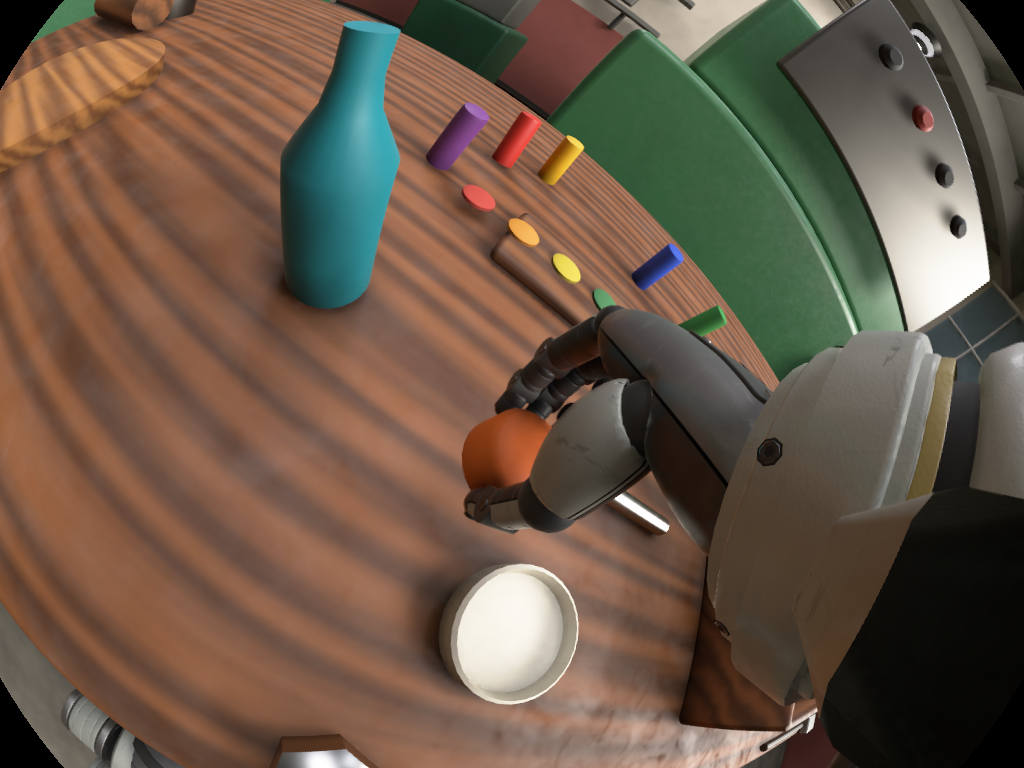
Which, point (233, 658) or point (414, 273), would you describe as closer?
point (233, 658)

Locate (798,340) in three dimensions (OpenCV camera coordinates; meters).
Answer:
(1.391, -0.211, 1.328)

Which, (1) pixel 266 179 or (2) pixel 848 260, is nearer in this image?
(1) pixel 266 179

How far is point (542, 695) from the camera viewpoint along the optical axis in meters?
0.19

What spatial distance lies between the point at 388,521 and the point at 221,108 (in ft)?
1.57

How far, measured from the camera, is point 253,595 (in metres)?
0.13

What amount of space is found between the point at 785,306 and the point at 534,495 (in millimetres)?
1729

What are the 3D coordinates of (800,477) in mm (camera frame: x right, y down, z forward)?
(32, 10, 30)

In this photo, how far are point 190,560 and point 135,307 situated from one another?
166mm

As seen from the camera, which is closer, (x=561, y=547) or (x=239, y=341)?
(x=239, y=341)

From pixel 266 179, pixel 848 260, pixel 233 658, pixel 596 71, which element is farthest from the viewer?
pixel 848 260

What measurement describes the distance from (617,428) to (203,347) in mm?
237

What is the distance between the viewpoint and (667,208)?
1.18 metres

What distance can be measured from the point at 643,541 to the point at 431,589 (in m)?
0.22

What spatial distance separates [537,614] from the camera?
0.22 metres

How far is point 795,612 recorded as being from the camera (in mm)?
21

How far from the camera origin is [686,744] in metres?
0.22

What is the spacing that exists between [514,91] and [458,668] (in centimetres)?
536.9

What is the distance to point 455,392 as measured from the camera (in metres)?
0.26

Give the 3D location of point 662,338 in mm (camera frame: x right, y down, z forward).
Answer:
(37, -11, 81)

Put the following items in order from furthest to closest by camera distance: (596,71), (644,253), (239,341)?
1. (596,71)
2. (644,253)
3. (239,341)

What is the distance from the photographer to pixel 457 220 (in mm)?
354

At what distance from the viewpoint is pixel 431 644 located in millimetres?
173
